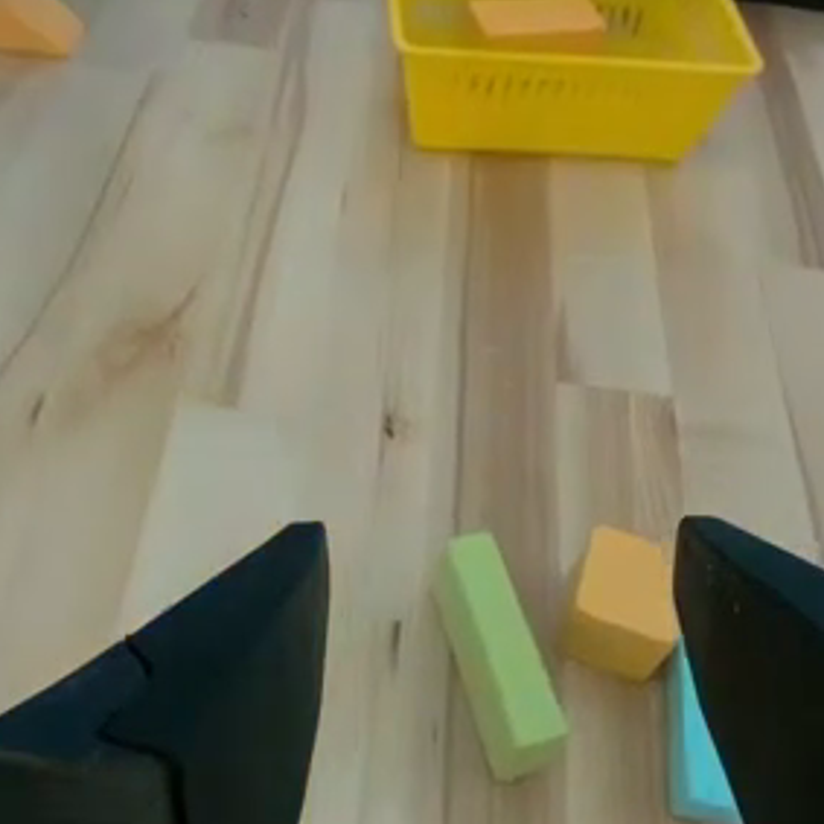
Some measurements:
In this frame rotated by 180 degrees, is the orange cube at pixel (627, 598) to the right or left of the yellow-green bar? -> left
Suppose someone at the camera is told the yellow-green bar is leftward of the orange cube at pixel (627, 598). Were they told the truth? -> yes
